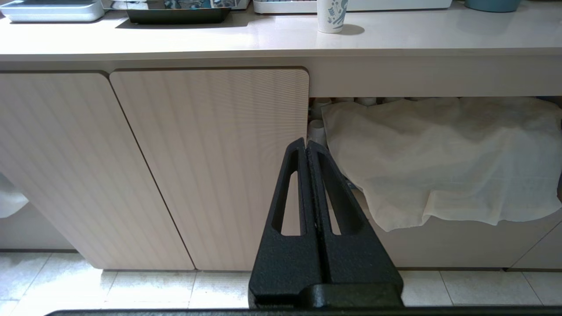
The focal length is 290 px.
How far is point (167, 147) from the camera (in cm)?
69.4
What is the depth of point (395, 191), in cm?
87.8
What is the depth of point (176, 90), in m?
0.591
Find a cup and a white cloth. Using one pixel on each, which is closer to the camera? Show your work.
Cup: at (332, 14), depth ~ 57.0 cm
White cloth: at (449, 158), depth ~ 82.8 cm
Compare the depths: 57.0 < 82.8
Closer: cup
